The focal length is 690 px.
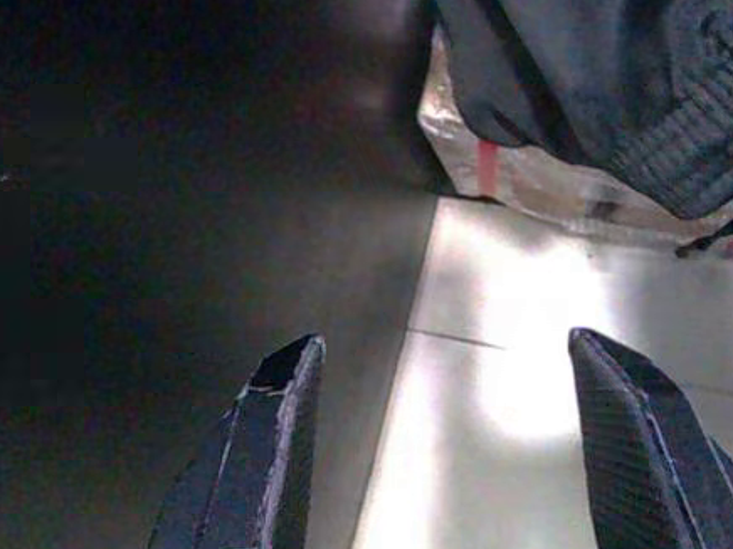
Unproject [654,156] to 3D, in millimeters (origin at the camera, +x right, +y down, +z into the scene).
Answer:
(91, -37, 215)

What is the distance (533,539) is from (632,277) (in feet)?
0.892

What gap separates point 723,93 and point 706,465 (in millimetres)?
147

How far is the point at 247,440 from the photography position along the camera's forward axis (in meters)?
0.083

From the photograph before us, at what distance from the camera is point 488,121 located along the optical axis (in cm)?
30.9

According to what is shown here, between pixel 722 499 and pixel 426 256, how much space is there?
0.646m

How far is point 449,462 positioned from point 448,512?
50mm

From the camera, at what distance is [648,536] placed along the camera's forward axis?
3.15 inches

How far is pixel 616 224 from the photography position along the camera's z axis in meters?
0.669

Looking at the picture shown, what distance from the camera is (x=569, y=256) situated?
0.683m

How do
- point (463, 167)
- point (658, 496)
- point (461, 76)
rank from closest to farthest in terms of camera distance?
point (658, 496) → point (461, 76) → point (463, 167)

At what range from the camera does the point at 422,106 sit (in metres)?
0.554

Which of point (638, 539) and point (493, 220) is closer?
point (638, 539)

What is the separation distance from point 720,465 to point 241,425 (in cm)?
5.7

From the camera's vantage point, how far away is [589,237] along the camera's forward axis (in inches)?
26.85

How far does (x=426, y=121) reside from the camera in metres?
0.554

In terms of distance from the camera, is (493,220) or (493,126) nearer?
(493,126)

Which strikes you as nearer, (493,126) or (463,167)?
(493,126)

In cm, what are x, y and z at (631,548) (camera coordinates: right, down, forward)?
(3.3, 3.4, 8.5)

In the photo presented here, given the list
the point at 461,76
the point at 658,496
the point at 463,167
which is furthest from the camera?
the point at 463,167

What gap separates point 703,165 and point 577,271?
1.600 feet

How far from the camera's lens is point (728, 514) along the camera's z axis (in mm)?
73

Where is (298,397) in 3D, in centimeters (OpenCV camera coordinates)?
(-0.9, 1.7, 9.3)
